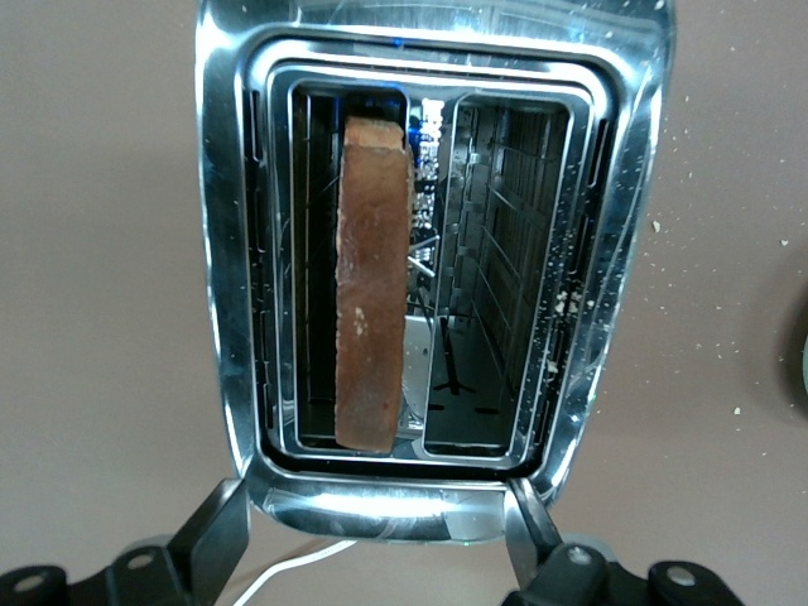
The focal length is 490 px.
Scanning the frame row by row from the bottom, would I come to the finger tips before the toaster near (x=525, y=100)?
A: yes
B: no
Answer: A
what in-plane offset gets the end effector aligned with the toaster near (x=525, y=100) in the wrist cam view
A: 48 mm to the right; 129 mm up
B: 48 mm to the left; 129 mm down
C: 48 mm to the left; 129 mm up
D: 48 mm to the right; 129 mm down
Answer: A
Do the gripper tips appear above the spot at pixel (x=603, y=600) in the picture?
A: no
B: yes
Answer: B
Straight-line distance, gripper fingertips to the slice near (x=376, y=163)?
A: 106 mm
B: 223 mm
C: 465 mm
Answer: A
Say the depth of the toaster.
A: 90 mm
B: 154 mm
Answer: B
